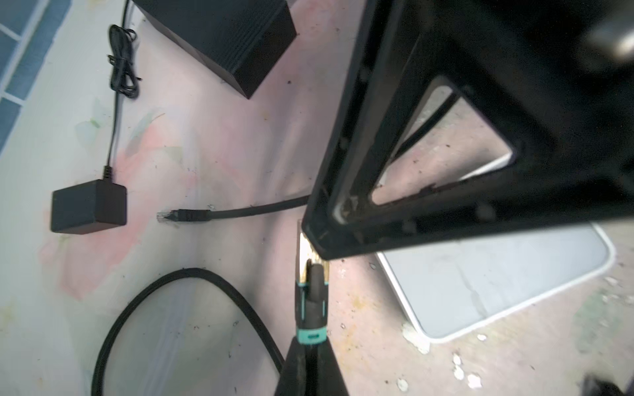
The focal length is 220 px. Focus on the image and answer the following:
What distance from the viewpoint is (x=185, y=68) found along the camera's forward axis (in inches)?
8.45

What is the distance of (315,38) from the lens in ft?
0.621

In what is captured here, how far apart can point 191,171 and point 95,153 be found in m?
0.116

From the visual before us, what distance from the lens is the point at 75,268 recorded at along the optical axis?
208 mm

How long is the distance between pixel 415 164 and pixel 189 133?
194 mm

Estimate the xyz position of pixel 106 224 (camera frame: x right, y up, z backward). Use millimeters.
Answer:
(-173, -7, -190)

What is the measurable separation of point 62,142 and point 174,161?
0.147 meters

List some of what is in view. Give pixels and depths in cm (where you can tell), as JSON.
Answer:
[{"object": "clear plug", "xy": [171, 217]}, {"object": "thin black cable", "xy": [192, 273]}, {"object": "black ribbed box", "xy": [223, 41], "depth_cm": 17.4}]

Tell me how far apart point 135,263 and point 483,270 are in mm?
259

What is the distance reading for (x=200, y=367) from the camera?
0.557ft

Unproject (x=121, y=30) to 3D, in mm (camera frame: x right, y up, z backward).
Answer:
(-186, 173, -222)

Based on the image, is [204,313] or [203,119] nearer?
[204,313]

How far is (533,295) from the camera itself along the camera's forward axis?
0.115 metres

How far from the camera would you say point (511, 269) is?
119 millimetres

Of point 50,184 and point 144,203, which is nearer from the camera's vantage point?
point 144,203

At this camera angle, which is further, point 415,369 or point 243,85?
point 243,85

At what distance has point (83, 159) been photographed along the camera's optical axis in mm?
226

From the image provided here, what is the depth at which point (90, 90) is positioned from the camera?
0.238 meters
